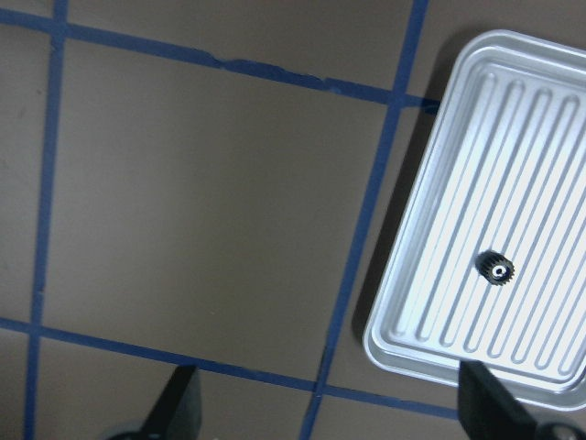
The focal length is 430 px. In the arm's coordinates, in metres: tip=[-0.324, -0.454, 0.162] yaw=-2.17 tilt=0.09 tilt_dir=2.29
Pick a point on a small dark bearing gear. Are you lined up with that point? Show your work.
Small dark bearing gear: at (493, 266)
Spot straight below the gripper: (316, 253)
Error right in the image ≈ 0.129 m
Error up in the image ≈ -0.009 m
Image right, in the arm's axes = (cos(yaw), sin(yaw)) = (cos(-2.17), sin(-2.17)) = (-0.564, -0.826)
Image up, in the arm's axes = (-sin(yaw), cos(yaw)) = (0.826, -0.564)
Move = error right · image right + error up · image up = 0.129 · (-0.564, -0.826) + (-0.009) · (0.826, -0.564) = (-0.080, -0.101) m
Goal = tip + move = (-0.324, -0.454) + (-0.080, -0.101) = (-0.404, -0.555) m
Length of the move = √((-0.080)² + (-0.101)²) = 0.129 m
Lined up (within 0.02 m)? 0.129 ≥ 0.02, so no
